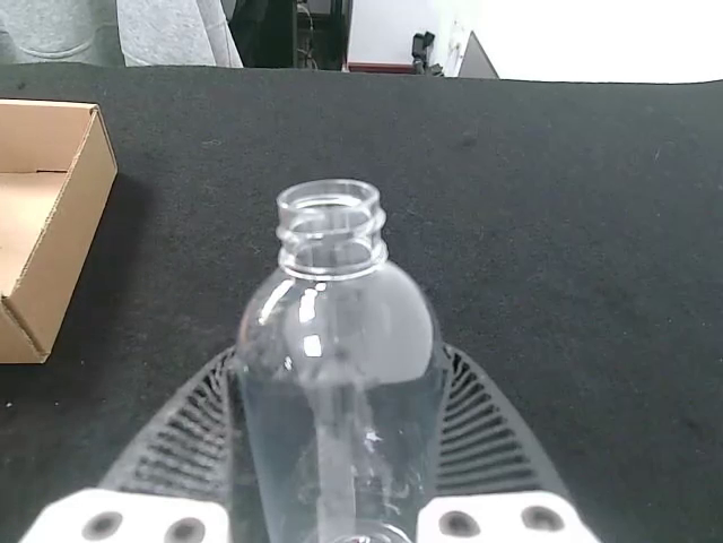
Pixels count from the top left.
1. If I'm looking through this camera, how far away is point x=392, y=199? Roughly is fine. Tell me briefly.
Depth: 342 mm.
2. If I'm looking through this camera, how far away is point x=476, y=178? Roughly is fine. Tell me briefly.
Depth: 362 mm.
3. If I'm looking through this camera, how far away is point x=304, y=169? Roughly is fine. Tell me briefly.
Depth: 359 mm.
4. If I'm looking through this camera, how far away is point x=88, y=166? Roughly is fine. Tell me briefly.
Depth: 304 mm.
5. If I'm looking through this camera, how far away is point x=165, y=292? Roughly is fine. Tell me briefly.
Depth: 284 mm.
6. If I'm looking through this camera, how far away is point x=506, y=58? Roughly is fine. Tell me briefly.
Depth: 1032 mm.
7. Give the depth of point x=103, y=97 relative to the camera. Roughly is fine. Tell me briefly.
That's 406 mm.
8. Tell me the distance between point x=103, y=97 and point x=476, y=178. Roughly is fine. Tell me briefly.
Approximately 296 mm.
